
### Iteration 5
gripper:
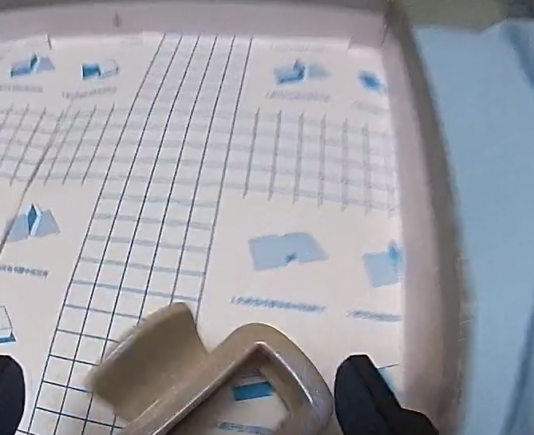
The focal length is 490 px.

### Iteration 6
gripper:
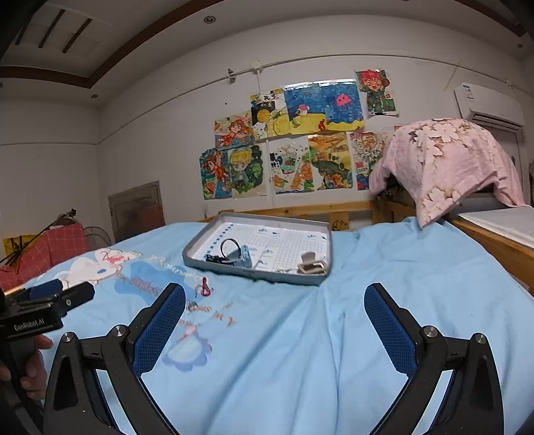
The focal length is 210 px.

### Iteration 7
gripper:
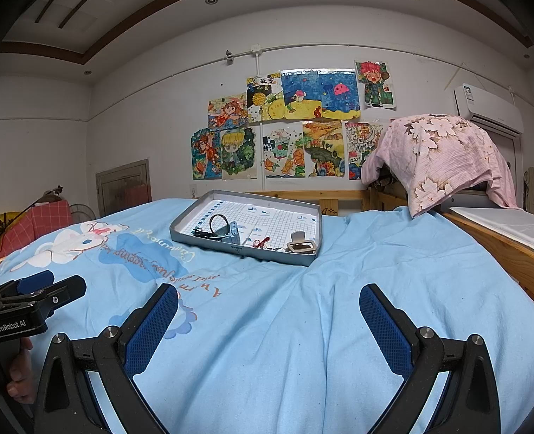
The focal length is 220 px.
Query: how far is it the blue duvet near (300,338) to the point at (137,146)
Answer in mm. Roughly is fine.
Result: 2048
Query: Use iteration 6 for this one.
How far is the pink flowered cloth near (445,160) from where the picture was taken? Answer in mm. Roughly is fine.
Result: 446
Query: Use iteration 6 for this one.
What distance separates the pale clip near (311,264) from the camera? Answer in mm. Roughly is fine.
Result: 448
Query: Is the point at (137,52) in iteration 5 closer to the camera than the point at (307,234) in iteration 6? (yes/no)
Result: Yes
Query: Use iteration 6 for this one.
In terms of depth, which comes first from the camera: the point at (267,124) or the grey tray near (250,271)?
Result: grey tray near (250,271)
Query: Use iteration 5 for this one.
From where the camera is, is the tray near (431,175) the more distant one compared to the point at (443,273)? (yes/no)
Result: Yes
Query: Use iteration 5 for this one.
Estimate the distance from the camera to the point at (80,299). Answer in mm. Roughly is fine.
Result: 169
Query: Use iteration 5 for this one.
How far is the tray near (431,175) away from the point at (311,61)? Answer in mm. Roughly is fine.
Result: 92
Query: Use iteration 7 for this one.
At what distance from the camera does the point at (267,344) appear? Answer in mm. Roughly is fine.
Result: 195
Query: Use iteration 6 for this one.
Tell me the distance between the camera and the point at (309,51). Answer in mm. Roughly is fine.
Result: 1189
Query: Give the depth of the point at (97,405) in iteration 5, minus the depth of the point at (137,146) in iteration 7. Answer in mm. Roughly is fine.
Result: -1503
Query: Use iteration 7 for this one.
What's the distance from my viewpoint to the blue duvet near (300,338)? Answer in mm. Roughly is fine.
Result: 200
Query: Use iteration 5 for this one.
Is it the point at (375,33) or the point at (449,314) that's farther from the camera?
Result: point at (375,33)
